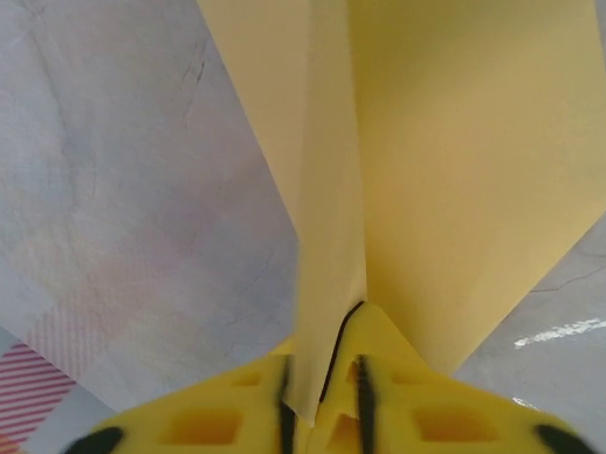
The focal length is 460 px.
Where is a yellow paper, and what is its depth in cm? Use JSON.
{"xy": [468, 73], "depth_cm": 10.8}
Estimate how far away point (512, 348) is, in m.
0.17
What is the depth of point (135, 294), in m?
0.29
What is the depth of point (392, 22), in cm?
10.8
